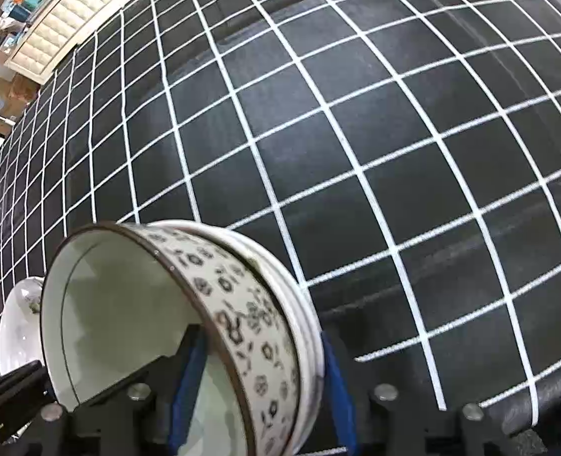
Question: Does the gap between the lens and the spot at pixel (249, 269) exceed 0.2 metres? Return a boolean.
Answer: False

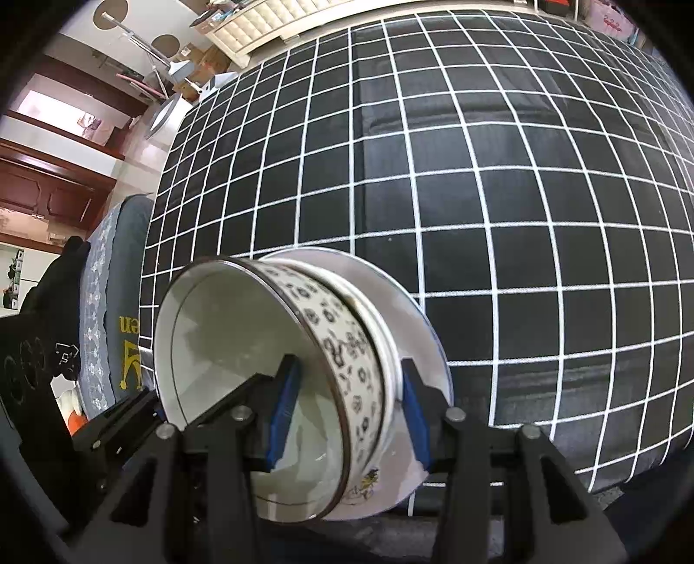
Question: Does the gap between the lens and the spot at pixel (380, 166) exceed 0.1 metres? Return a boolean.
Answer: True

